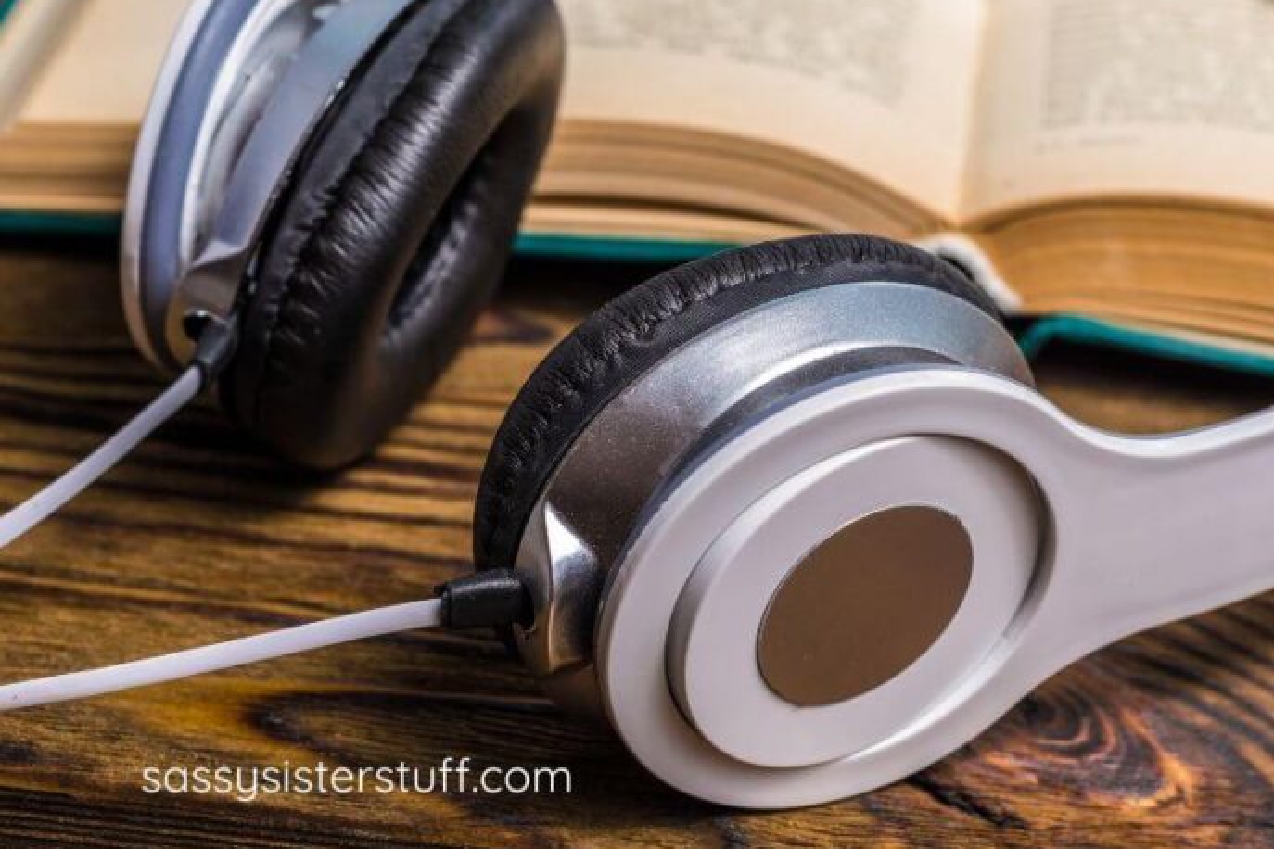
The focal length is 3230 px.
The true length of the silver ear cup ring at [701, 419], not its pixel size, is 2.3 inches.
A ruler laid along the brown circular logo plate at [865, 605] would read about 1.1 inches.
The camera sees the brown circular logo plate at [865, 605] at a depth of 14.3 inches.
